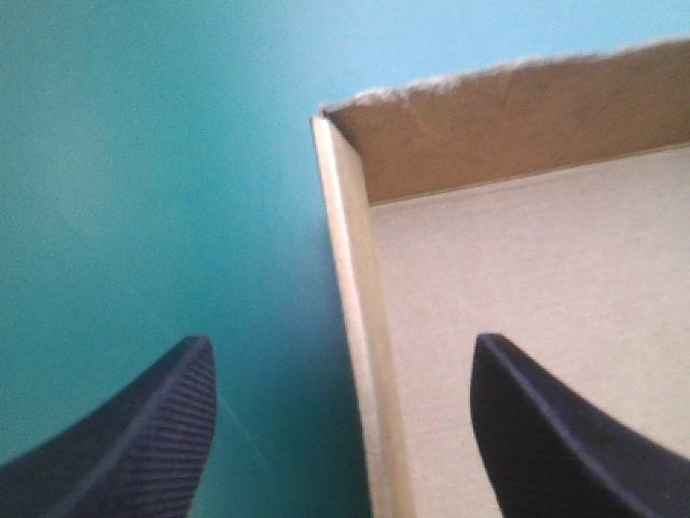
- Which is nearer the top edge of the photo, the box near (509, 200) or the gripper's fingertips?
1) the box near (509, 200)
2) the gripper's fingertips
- 1
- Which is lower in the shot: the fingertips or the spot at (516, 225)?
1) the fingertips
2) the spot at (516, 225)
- 1
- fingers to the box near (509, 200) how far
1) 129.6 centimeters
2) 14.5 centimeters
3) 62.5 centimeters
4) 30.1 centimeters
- 2
